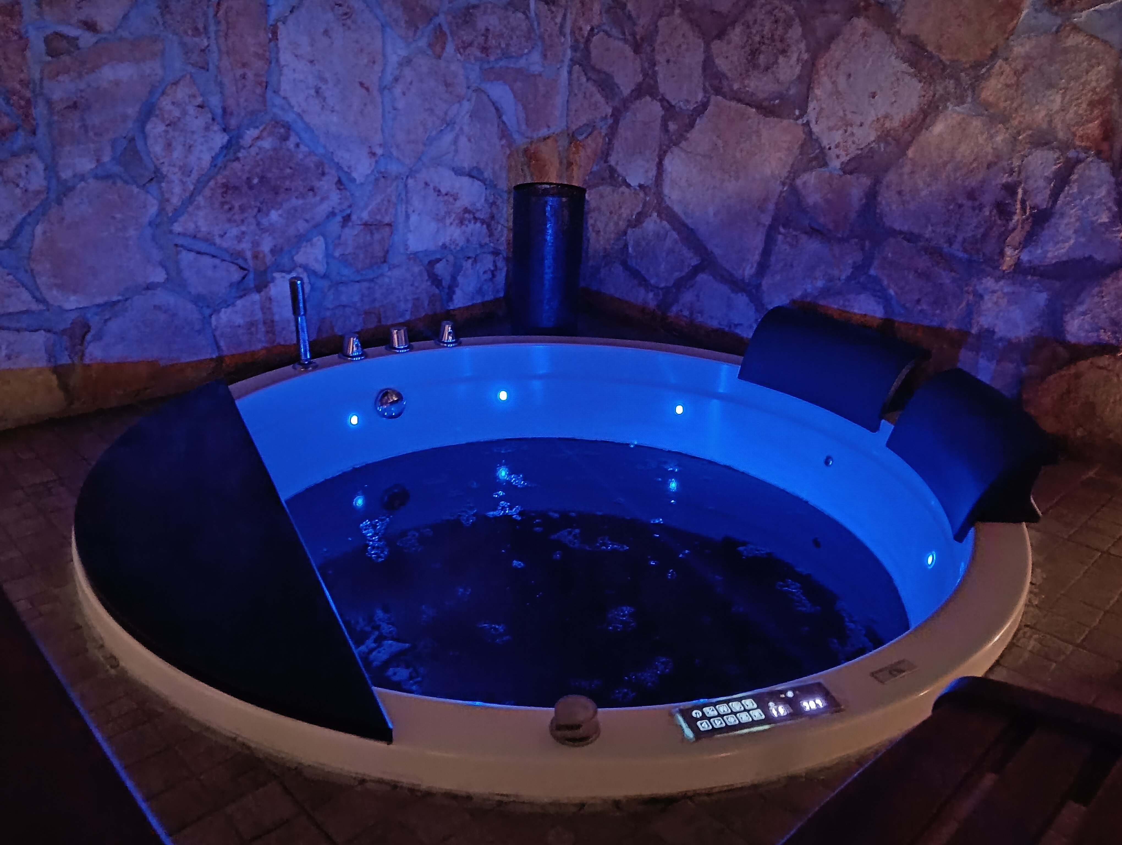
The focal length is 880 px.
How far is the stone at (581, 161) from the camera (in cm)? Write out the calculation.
Edge pixels: (595, 130), (568, 183)
Actual span ≈ 21.2 cm
Apparent span = sqrt((595 - 568)^2 + (183 - 130)^2) = 59 px
Depth = focal length * actual span / apparent span = 880 * 21.2 / 59 = 316.2 cm
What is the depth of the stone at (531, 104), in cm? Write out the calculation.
Edge pixels: (483, 77), (564, 77)
Actual span ≈ 24.9 cm
Apparent span = 564 - 483 = 81 px
Depth = focal length * actual span / apparent span = 880 * 24.9 / 81 = 270.5 cm
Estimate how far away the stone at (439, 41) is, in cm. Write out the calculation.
Edge pixels: (440, 23), (440, 58)
Actual span ≈ 9.7 cm
Apparent span = 58 - 23 = 35 px
Depth = focal length * actual span / apparent span = 880 * 9.7 / 35 = 243.9 cm
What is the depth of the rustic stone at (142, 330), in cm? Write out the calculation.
Edge pixels: (85, 349), (216, 351)
Actual span ≈ 33.4 cm
Apparent span = sqrt((216 - 85)^2 + (351 - 349)^2) = 131 px
Depth = focal length * actual span / apparent span = 880 * 33.4 / 131 = 224.4 cm
